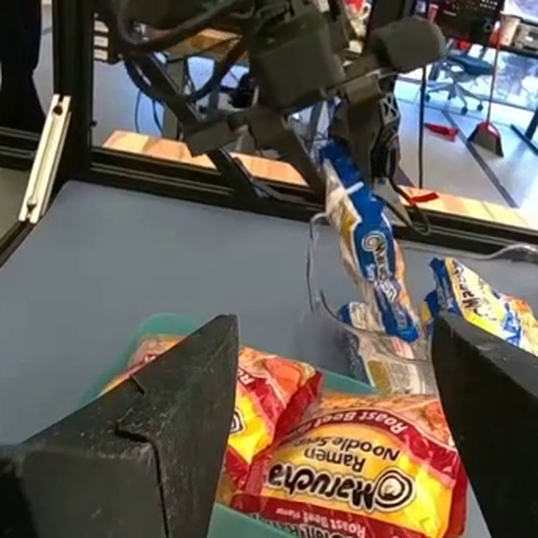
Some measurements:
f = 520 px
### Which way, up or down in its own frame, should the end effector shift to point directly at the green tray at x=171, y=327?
down

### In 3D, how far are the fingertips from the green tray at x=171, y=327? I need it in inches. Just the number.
11.4

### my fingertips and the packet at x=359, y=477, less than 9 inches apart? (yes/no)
yes

